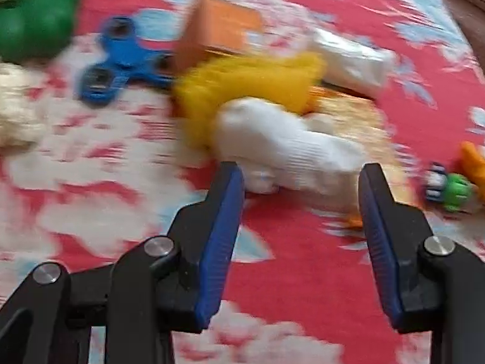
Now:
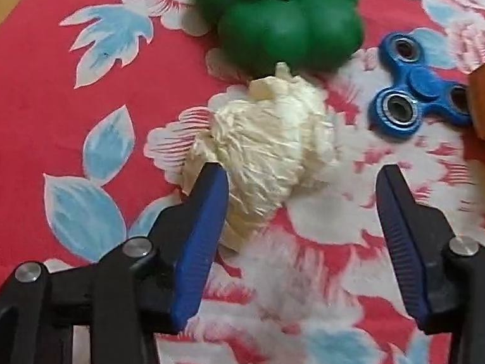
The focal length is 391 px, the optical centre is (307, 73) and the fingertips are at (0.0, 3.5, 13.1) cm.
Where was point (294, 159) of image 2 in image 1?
out of view
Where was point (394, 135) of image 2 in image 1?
[93, 101]
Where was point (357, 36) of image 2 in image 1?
[64, 25]
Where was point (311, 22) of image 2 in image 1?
[27, 21]
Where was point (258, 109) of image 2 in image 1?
out of view
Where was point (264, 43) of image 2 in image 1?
out of view
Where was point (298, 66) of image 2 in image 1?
[22, 56]
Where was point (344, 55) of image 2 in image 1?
[57, 42]
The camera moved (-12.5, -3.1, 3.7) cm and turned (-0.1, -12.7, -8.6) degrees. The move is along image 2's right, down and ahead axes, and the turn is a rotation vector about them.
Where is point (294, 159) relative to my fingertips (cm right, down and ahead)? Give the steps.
In image 1: out of view, so can't triangulate
Depth ≈ 13.6 cm
Right of the camera = (x - centre x) × depth / focal length = (294 - 307) × 13.6 / 391 = -0.5 cm
Down from the camera = (y - centre y) × depth / focal length = (159 - 73) × 13.6 / 391 = 3.0 cm
From the fingertips = (right, down, depth) - fingertips = (-0.5, 3.0, 13.6) - (0.0, 3.5, 13.1) = (-0.5, -0.5, 0.5) cm
Is that point where the fingertips would close? maybe
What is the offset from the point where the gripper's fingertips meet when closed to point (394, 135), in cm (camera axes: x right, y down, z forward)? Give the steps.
In image 1: (93, 101)
Lens distortion: too large to triangulate
Depth ≈ 19.7 cm
Right of the camera = (x - centre x) × depth / focal length = (394 - 307) × 19.7 / 391 = 4.4 cm
Down from the camera = (y - centre y) × depth / focal length = (135 - 73) × 19.7 / 391 = 3.1 cm
From the fingertips = (right, down, depth) - fingertips = (4.4, 3.1, 19.7) - (0.0, 3.5, 13.1) = (4.4, -0.4, 6.6) cm
Is that point where the fingertips would close? no
